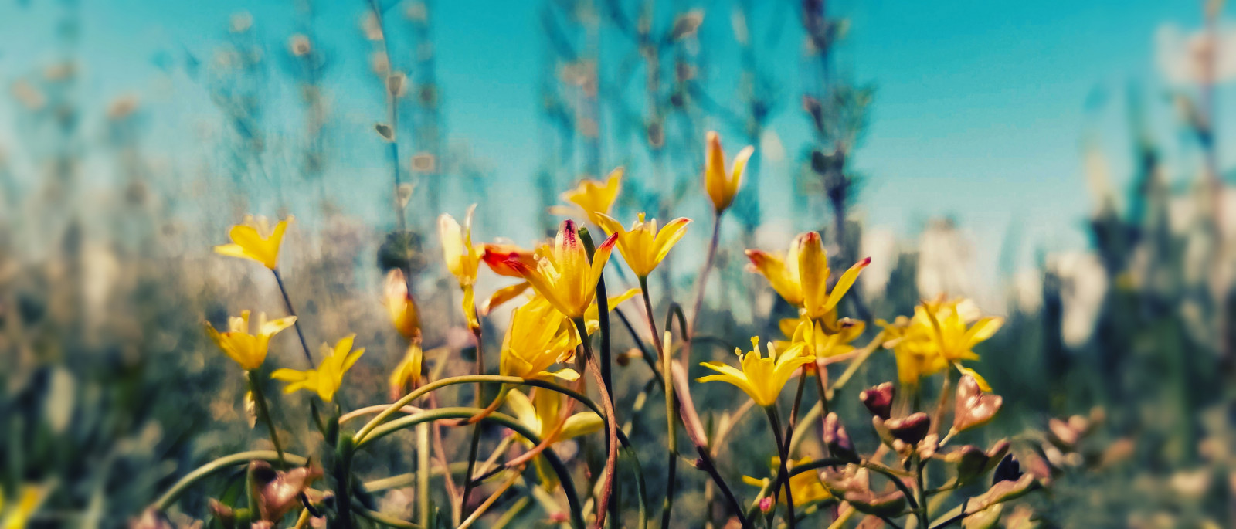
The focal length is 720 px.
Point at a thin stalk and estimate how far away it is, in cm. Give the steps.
Pixel: (476, 428)
Endpoints: (461, 517), (473, 306)
Apparent size = √((473 − 461)² + (517 − 306)²) = 211 px
Physical size ≈ 4.0 cm
Distance from the camera = focal length × physical size ÷ apparent size = 720 × 4.0 ÷ 211 = 13.6 cm
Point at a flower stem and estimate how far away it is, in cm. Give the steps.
Pixel: (293, 314)
Endpoints: (275, 269), (313, 366)
Apparent size = √((313 − 275)² + (366 − 269)²) = 104 px
Physical size ≈ 2.3 cm
Distance from the camera = focal length × physical size ÷ apparent size = 720 × 2.3 ÷ 104 = 15.9 cm
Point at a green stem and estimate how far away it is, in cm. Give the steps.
Pixel: (265, 412)
Endpoints: (250, 370), (284, 466)
Apparent size = √((284 − 250)² + (466 − 370)²) = 102 px
Physical size ≈ 2.0 cm
Distance from the camera = focal length × physical size ÷ apparent size = 720 × 2.0 ÷ 102 = 14.1 cm
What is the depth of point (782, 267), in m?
0.148
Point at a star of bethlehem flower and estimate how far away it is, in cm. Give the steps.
Pixel: (806, 277)
Endpoints: (748, 250), (843, 296)
Apparent size = √((843 − 748)² + (296 − 250)²) = 106 px
Physical size ≈ 2.0 cm
Distance from the camera = focal length × physical size ÷ apparent size = 720 × 2.0 ÷ 106 = 13.6 cm
